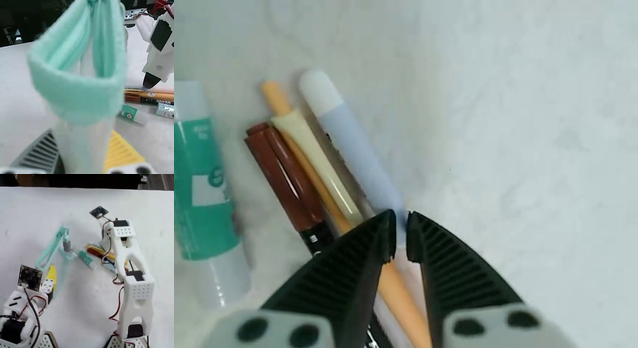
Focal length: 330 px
In the real scene, the pale pen at (351, 145) and the brown pen at (283, 174) are separated by 27 mm, point to point.
Measured from the camera, the orange pen at (319, 170) is 123 mm away.
Straight-line distance, the orange pen at (319, 170) to the glue stick at (206, 210): 41 mm.
The distance from the camera to point (576, 48) comes out to 115 mm.
